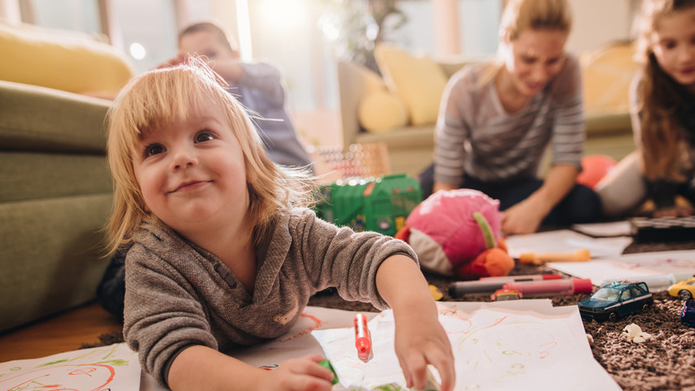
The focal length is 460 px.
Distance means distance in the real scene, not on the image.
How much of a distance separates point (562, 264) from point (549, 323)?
400 millimetres

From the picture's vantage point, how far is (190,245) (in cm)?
54

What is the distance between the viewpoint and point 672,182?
1.42 metres

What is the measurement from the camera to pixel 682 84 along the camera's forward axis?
1.23m

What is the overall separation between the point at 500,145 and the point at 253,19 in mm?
3041

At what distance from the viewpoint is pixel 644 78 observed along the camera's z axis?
50.6 inches

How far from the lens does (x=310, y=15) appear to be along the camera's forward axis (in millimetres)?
3966

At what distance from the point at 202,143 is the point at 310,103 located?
3.65 m

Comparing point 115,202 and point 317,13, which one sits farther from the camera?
point 317,13

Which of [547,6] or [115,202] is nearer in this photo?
[115,202]

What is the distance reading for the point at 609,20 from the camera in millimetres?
3459

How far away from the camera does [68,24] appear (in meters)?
3.09

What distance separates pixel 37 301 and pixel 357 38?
2947 millimetres

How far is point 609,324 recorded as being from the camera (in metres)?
0.57

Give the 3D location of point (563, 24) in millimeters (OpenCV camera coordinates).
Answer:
(526, -416, 1117)

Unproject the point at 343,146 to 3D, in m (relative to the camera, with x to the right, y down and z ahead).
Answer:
(-0.02, -0.24, 2.27)

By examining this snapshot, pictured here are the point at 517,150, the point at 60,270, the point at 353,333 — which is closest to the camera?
the point at 353,333

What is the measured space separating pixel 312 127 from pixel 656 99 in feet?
9.61

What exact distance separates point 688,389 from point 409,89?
81.1 inches

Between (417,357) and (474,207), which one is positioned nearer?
(417,357)

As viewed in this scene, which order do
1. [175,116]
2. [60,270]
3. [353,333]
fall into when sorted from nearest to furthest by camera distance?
1. [175,116]
2. [353,333]
3. [60,270]

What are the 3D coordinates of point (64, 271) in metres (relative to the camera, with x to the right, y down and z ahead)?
(-0.55, 0.15, 0.89)

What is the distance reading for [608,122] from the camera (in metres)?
2.07
